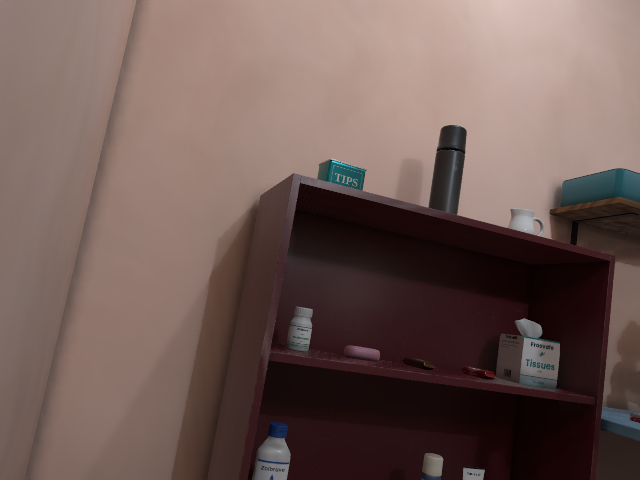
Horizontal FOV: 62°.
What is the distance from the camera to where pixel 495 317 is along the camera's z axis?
1593 millimetres

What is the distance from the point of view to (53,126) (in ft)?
2.183

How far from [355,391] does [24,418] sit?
0.784m

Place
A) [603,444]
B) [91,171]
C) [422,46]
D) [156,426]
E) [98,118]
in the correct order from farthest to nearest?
1. [603,444]
2. [422,46]
3. [156,426]
4. [91,171]
5. [98,118]

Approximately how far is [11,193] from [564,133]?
5.606ft

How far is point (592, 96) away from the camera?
1.834m

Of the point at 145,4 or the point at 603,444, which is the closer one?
the point at 145,4

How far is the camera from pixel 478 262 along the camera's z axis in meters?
1.588

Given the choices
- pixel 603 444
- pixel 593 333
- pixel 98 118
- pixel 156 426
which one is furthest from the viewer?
pixel 603 444

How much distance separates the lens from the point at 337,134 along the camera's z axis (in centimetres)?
149.8

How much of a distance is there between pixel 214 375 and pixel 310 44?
3.062ft

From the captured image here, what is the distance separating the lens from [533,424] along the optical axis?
1.521 m

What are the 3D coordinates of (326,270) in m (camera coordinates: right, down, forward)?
(0.017, 0.082, 1.423)

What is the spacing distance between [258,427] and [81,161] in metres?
0.761

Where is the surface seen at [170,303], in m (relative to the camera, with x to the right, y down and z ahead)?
(-0.369, 0.157, 1.310)

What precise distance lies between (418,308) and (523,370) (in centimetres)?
31.5

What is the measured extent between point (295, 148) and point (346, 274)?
0.371 meters

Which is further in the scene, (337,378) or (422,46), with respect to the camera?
(422,46)

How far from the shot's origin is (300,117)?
146.4 cm

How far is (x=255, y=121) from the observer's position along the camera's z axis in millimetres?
1420

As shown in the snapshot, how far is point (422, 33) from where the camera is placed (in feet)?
5.314

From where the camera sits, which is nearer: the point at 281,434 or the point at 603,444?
the point at 281,434

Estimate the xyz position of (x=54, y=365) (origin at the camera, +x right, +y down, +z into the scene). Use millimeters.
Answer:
(-606, 287, 1214)
